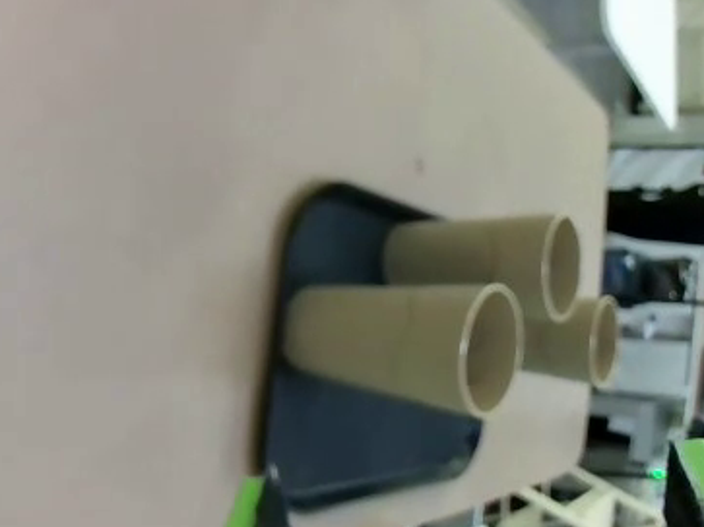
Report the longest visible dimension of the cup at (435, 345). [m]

0.172 m or so.

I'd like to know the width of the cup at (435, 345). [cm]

Probably around 7.4 cm.

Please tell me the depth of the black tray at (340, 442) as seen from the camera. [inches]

It's about 22.5 in away.

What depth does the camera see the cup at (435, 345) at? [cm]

The camera is 43.7 cm from the cup at (435, 345).

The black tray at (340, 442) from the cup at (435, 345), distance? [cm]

19.0 cm or so.

